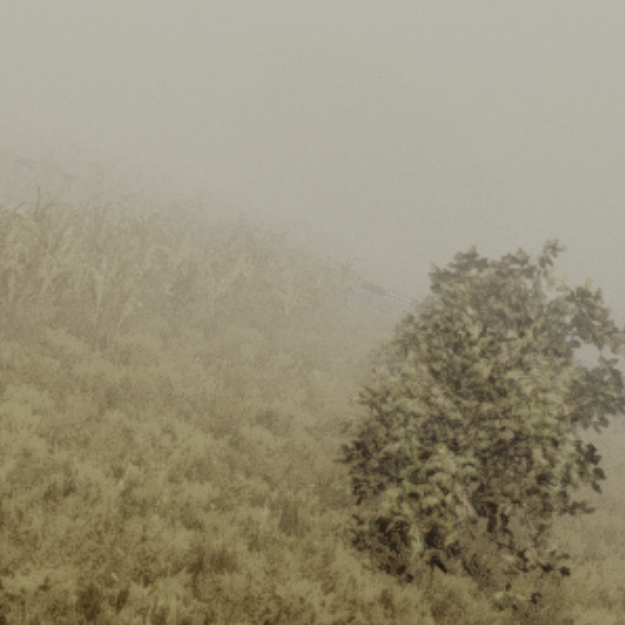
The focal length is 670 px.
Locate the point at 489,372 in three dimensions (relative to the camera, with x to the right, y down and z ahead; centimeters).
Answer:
(178, 58, 682)

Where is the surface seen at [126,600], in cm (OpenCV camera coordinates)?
(-144, 221, 528)

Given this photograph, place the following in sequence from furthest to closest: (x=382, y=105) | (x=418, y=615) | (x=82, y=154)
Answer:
(x=382, y=105) → (x=82, y=154) → (x=418, y=615)

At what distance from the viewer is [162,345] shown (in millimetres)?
10520

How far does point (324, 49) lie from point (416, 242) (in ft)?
71.4

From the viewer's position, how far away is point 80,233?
12.8 m

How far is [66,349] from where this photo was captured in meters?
8.87

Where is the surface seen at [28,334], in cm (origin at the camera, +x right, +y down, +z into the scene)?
(-395, 28, 928)

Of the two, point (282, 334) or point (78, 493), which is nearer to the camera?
point (78, 493)

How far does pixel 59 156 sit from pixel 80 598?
32.5m

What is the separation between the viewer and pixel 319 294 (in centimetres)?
1780

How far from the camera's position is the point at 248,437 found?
836 cm

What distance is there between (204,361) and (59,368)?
3330mm

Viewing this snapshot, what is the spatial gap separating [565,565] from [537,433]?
5.90ft

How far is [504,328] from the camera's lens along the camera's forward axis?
31.9 ft

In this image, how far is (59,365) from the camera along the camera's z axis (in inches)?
333

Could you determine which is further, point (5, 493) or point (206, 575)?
point (5, 493)

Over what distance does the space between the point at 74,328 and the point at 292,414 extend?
11.8 ft

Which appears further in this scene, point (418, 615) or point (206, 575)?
point (418, 615)

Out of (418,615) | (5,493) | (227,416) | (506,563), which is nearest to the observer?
(5,493)
